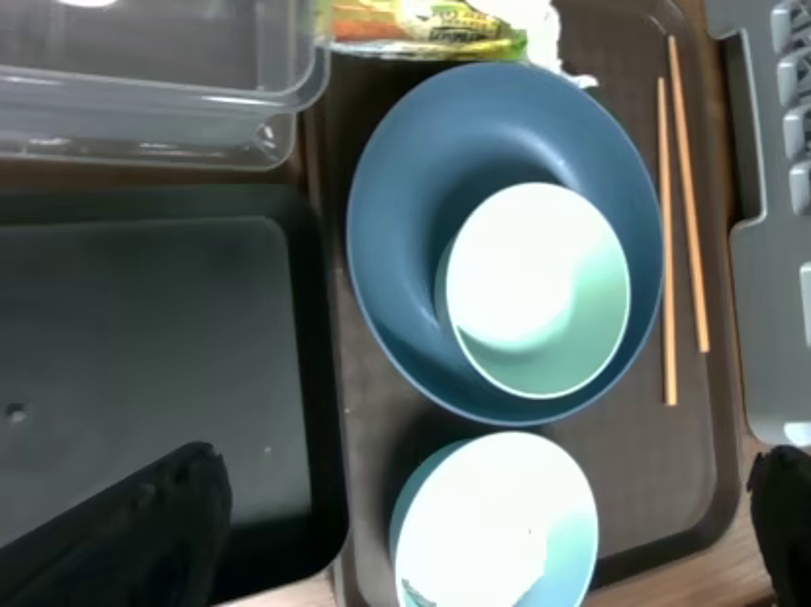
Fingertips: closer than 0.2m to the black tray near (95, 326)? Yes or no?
no

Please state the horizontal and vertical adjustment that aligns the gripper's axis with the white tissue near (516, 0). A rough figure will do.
right by 0.02m and up by 0.04m

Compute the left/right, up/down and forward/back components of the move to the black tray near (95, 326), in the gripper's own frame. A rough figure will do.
left by 0.18m, down by 0.09m and forward by 0.18m

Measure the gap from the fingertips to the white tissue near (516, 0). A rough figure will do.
about 0.34m

